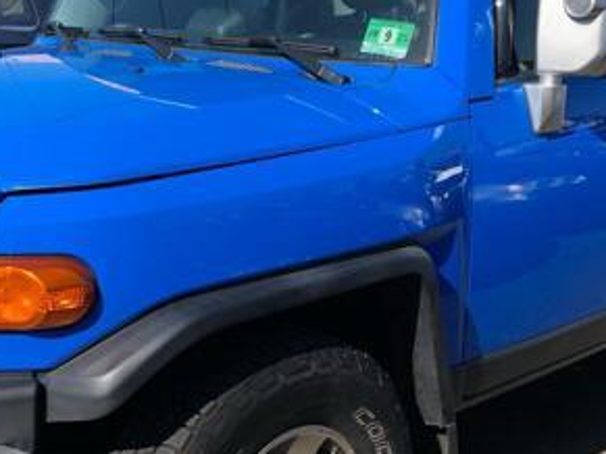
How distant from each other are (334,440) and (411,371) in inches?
12.6

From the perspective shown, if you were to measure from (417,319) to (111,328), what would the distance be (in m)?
0.88

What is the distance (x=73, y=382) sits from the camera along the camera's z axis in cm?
213

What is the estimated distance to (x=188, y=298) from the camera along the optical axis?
228cm

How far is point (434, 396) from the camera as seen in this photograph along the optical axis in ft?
9.30

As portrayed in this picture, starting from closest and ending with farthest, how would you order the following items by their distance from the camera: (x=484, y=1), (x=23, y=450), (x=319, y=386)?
(x=23, y=450), (x=319, y=386), (x=484, y=1)

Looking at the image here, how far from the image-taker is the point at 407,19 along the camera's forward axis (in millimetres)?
3014

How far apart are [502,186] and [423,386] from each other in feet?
1.86

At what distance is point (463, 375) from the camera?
3050 millimetres

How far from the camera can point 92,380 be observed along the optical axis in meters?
2.12

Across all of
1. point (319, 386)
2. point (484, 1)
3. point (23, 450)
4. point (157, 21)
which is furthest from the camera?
point (157, 21)

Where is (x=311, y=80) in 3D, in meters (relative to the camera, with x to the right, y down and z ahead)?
(0.02, -0.37, 2.91)

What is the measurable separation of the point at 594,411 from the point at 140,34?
246cm

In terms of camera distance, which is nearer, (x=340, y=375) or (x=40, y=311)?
(x=40, y=311)

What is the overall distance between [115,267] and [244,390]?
420 mm

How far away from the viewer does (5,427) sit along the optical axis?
82.4 inches

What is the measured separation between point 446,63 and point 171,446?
1.24 meters

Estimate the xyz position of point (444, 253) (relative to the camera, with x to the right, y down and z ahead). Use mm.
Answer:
(354, 66, 2862)

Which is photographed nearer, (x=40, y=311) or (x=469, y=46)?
(x=40, y=311)

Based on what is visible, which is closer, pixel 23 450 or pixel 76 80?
pixel 23 450

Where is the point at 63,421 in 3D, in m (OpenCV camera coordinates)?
(-0.46, 0.37, 2.16)

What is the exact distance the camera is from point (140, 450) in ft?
7.61

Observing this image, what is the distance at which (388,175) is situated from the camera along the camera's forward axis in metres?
2.66
